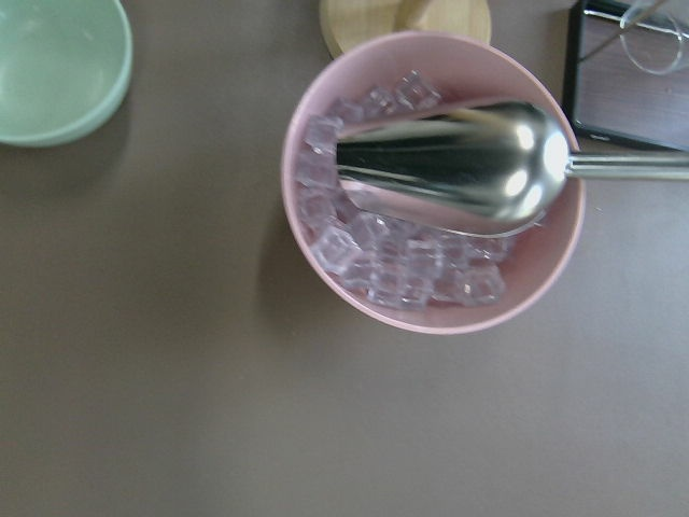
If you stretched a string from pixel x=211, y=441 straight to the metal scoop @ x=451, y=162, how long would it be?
253 millimeters
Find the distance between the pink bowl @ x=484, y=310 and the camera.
338 millimeters
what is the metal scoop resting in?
it's in the pink bowl, on top of the clear cubes.
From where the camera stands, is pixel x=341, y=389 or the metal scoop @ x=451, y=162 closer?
The metal scoop @ x=451, y=162
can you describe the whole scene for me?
it's a slightly blurry view looking down at a plain grey-brown surface. a pink bowl of clear cubes has a shiny metal scoop in it, and part of a pale green bowl shows in the top left corner. a round wooden piece and a dark-framed object are partly visible along the top and right.
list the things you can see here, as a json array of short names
["pink bowl", "clear cubes", "metal scoop", "green bowl", "round wooden object", "dark-framed object", "clear round-rimmed object"]
